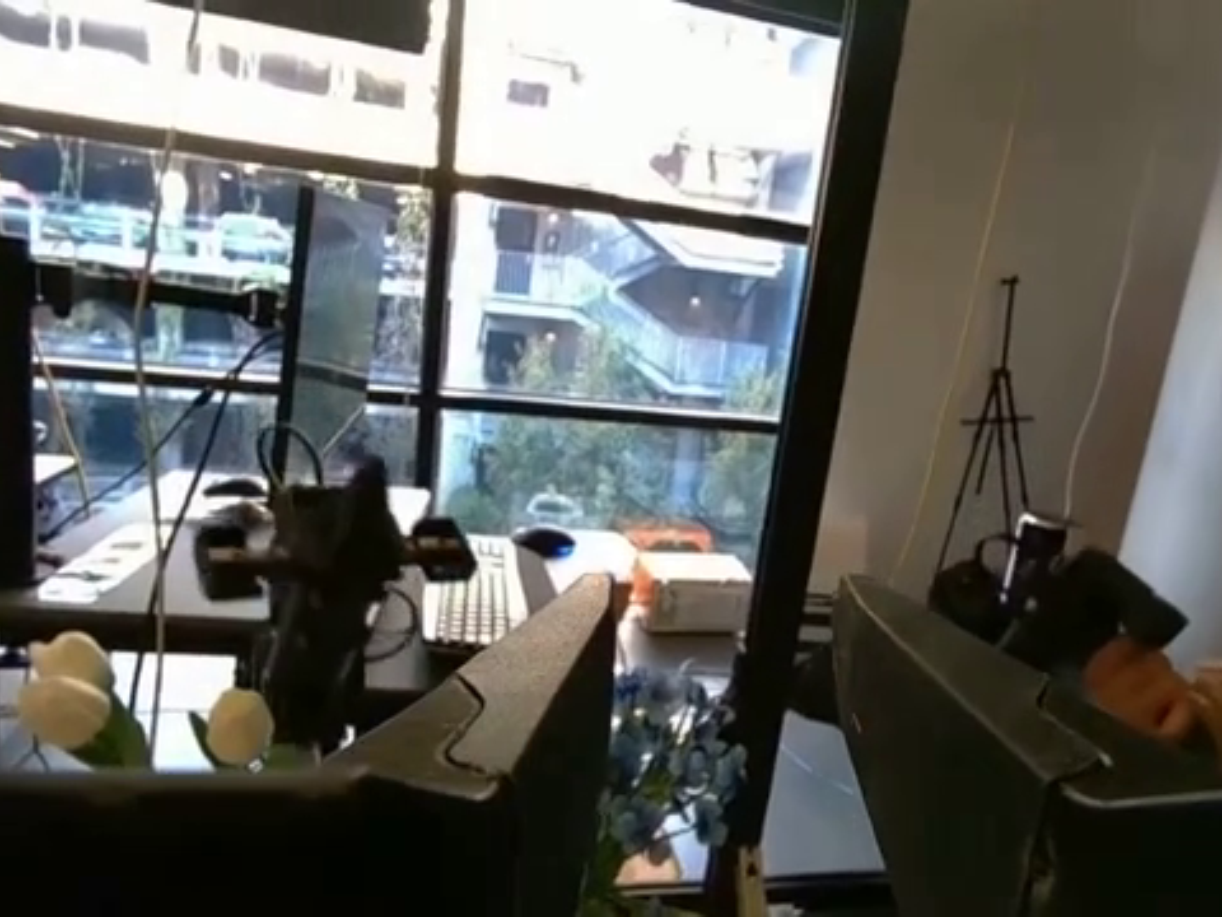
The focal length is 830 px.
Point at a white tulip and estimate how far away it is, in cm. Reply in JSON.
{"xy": [64, 709], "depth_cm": 44.8}
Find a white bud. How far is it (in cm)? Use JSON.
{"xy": [70, 658], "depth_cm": 46.7}
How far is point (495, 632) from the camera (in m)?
1.08
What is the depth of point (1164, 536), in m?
3.18
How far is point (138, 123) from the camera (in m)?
2.74
